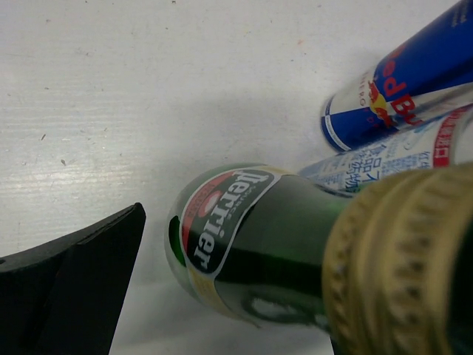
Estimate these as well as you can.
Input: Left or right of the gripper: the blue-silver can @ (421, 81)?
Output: right
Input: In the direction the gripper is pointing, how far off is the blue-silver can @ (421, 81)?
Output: 45 millimeters
